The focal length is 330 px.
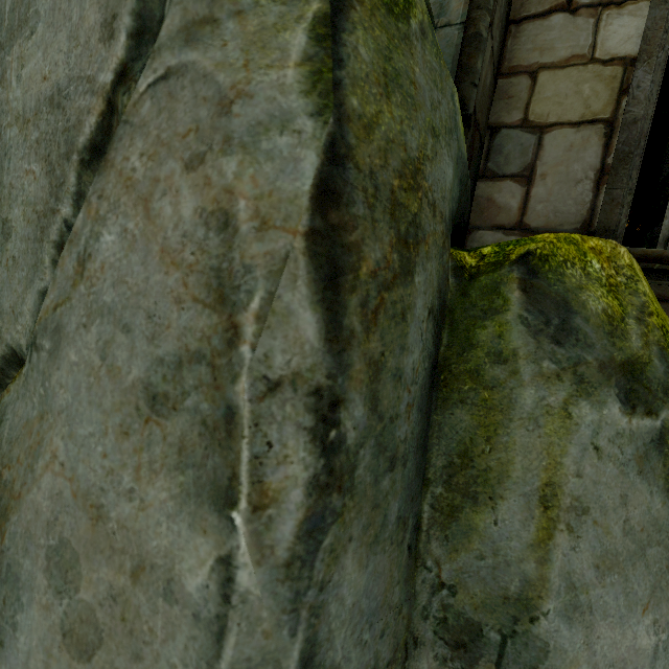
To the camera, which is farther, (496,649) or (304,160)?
(496,649)

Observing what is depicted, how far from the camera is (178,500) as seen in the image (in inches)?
22.8

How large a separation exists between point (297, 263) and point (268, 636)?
2.00ft

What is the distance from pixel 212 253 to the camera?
1.95ft

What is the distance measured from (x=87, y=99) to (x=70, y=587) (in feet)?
3.68

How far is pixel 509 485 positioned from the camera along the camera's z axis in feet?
2.98

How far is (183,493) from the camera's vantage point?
1.89ft

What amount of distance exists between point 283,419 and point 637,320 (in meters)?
1.14

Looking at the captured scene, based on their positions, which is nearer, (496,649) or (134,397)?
(134,397)

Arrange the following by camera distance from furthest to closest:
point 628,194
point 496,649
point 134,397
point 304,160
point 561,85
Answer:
point 561,85
point 628,194
point 496,649
point 134,397
point 304,160

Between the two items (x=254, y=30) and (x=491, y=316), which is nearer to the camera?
(x=254, y=30)

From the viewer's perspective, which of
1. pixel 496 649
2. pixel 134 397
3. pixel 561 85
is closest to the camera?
pixel 134 397

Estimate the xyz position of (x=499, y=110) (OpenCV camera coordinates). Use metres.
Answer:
(0.95, -1.30, 1.94)

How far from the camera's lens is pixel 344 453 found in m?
0.61

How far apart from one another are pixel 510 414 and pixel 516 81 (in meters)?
2.00

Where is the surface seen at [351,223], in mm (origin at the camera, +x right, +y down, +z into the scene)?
(32, -205, 617)

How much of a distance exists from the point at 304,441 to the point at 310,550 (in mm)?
184

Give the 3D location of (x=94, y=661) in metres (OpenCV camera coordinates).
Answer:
(-0.44, 0.60, 0.61)

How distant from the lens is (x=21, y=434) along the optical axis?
804 mm

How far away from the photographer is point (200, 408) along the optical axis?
1.90 feet

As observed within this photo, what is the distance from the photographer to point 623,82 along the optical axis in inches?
66.4

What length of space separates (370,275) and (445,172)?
63 cm

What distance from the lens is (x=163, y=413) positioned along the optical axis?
0.61 meters
